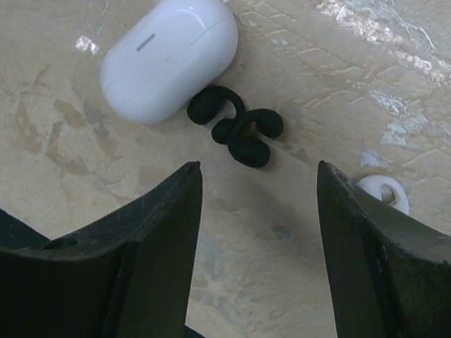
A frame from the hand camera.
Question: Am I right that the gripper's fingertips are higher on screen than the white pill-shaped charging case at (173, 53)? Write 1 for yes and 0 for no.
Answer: 0

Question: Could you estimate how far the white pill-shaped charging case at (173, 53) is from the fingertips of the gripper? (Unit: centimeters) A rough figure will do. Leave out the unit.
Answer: 6

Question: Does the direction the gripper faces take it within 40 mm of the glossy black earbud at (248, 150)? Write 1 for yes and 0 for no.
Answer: 1

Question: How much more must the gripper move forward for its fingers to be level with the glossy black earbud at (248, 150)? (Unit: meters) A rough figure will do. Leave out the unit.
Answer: 0.02

